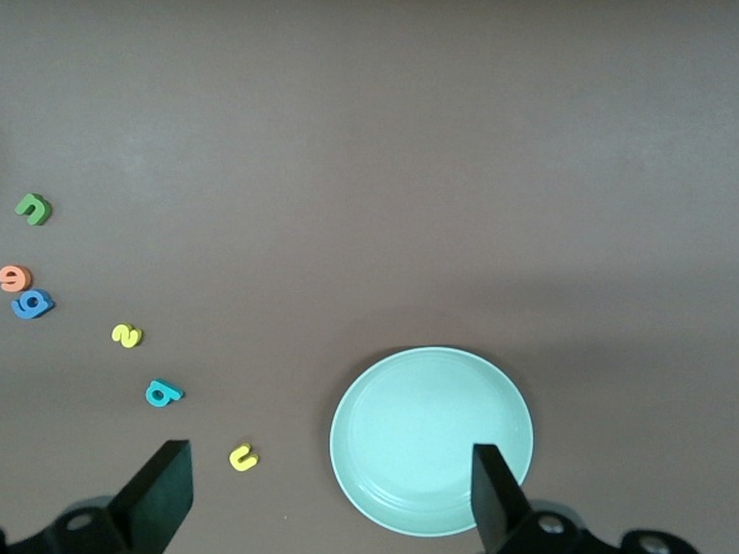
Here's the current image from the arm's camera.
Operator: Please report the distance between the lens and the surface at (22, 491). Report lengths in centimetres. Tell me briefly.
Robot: The camera is 49.7 cm from the surface at (22, 491).
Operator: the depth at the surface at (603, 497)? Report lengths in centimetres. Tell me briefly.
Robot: About 50.0 cm from the camera.
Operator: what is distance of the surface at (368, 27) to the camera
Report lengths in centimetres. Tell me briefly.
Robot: The camera is 43.3 cm from the surface at (368, 27).
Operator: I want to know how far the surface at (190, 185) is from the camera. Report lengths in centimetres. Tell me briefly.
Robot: The depth is 45.2 cm.
